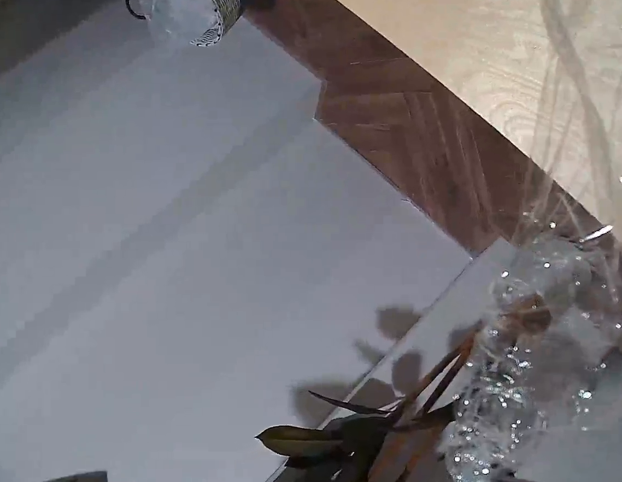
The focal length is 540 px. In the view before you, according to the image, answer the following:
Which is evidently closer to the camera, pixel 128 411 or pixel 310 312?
pixel 128 411

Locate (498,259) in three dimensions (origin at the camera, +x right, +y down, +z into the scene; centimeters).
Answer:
(61.4, 4.9, 173.5)

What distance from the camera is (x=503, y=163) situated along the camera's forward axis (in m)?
1.552

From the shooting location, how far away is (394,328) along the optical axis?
178.2 cm

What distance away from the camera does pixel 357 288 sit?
1824 millimetres

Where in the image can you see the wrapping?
[511,386]

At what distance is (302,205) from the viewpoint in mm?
1922

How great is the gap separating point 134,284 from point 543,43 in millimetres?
1525

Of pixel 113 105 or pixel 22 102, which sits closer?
pixel 113 105

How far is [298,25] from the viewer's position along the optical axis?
181.8cm

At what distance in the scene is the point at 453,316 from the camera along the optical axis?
162.1 centimetres

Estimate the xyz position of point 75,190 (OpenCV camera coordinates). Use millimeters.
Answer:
(-718, -169, 1614)

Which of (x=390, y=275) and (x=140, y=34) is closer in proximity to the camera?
(x=390, y=275)

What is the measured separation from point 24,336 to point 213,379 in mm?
572

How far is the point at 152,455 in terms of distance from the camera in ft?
4.908

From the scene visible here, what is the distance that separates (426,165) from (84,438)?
54.86 inches

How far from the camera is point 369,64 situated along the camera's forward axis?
66.76 inches

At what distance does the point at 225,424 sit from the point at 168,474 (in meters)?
0.228
